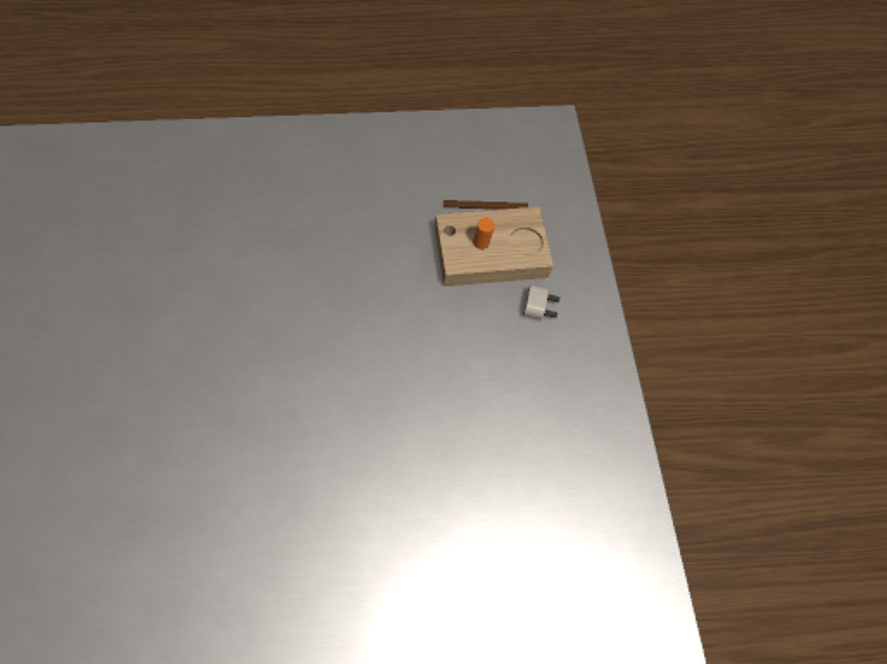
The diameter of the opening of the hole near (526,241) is 1.7 inches.
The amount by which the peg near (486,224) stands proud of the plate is 1.6 inches.
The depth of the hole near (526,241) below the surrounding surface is 0.2 inches.
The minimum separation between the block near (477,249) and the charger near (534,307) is 0.6 inches.
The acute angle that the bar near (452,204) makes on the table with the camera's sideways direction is 1 deg.
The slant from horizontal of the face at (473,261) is 0 deg.
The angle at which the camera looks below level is 65 deg.
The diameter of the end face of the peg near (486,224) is 0.8 inches.
